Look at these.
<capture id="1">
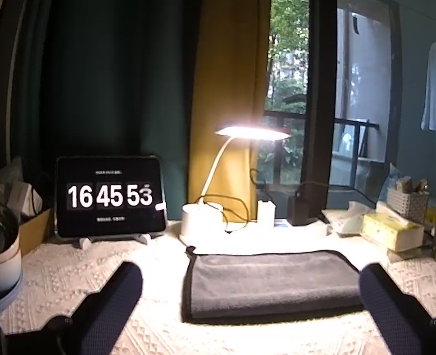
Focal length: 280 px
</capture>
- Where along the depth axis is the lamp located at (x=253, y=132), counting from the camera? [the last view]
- About 0.471 metres from the camera.
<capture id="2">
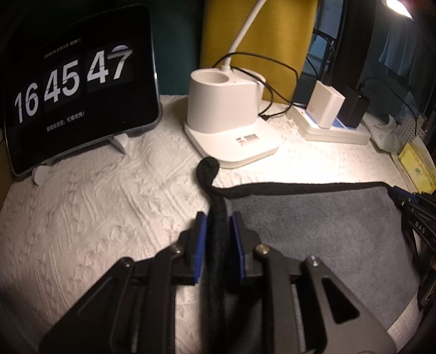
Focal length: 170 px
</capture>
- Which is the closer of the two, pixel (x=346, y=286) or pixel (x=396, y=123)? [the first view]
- It looks like pixel (x=346, y=286) is nearer.
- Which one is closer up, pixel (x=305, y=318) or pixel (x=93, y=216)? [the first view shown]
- Pixel (x=305, y=318), by the look of it.
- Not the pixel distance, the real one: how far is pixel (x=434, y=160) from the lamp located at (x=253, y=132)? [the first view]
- About 2.175 metres apart.
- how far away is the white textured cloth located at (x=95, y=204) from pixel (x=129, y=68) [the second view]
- They're about 0.154 metres apart.
